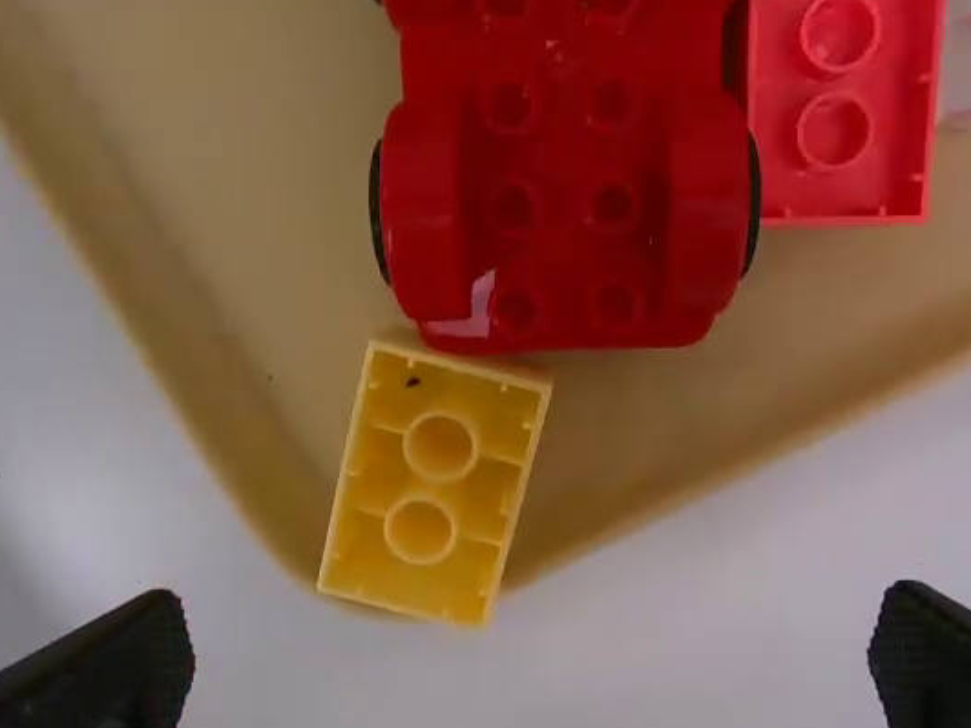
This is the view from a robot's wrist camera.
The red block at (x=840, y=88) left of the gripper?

No

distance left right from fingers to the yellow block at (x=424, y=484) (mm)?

20 millimeters left

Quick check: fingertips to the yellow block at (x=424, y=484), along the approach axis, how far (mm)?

Roughly 38 millimeters

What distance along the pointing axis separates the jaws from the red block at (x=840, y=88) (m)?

Roughly 0.054 meters

